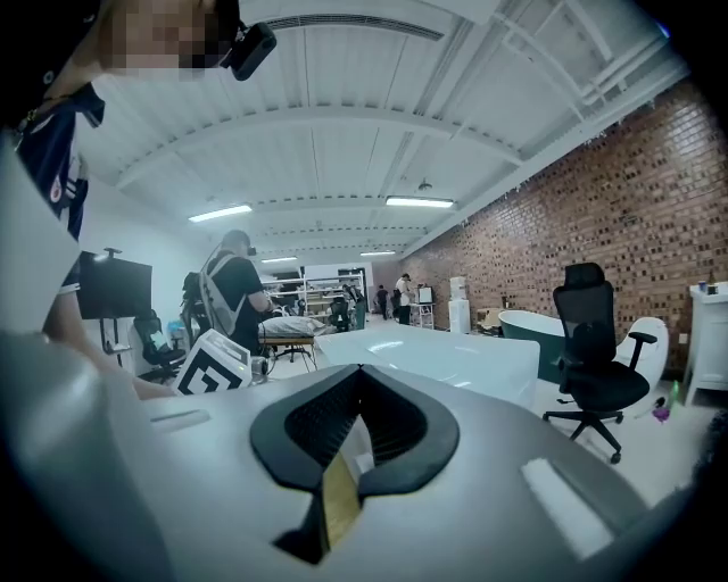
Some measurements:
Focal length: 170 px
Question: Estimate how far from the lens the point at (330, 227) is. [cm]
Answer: It's about 418.8 cm away.

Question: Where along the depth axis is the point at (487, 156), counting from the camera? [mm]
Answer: Somewhere near 1810 mm.

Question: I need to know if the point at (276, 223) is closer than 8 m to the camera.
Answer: yes

